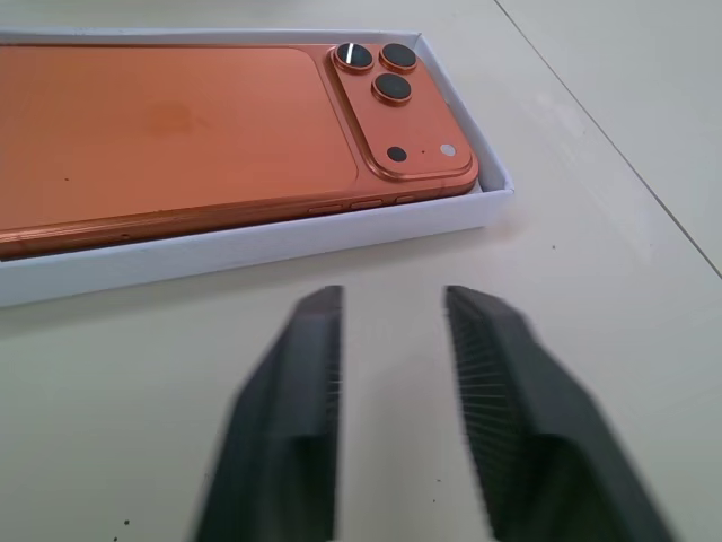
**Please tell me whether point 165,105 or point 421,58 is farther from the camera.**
point 421,58

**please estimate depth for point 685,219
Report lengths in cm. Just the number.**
20.6

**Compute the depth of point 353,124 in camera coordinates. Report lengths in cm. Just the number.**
15.9

